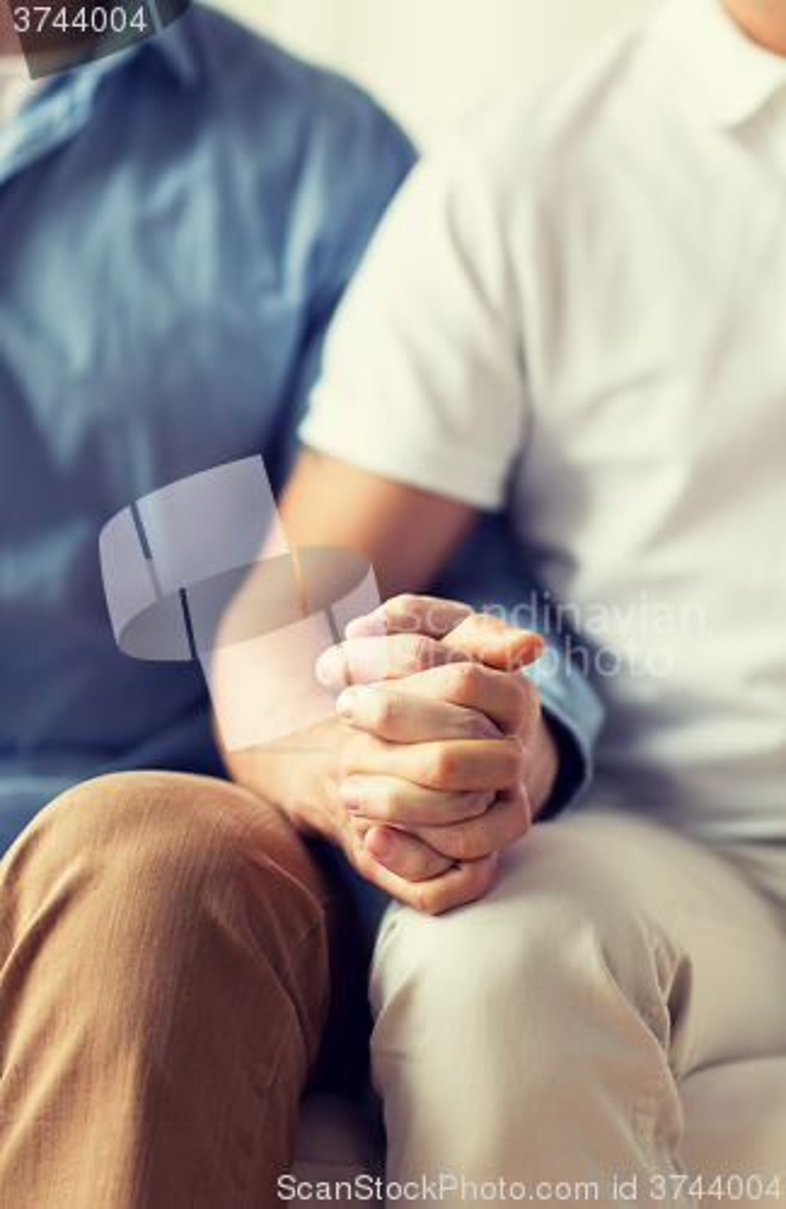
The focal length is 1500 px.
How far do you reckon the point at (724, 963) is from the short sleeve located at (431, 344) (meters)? I get 0.400 m.
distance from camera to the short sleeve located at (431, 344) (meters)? Roughly 0.910 m from the viewpoint.
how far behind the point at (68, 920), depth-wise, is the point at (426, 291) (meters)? Around 0.177 m, I think.
